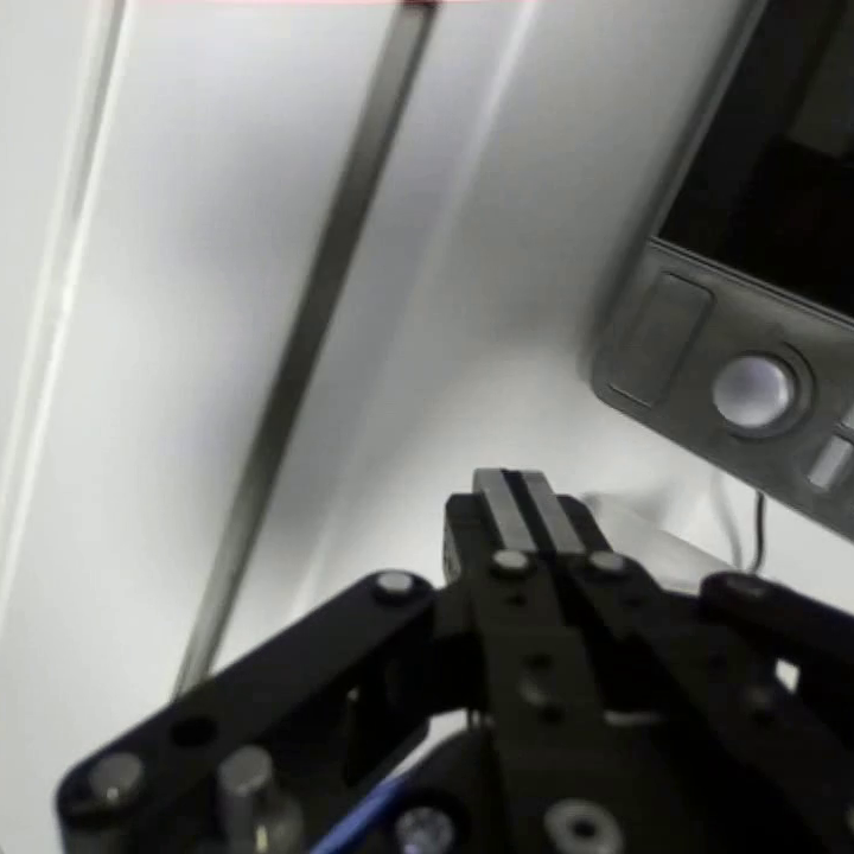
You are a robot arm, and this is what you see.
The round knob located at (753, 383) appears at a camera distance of 37.2 cm.
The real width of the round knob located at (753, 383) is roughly 3.4 cm.
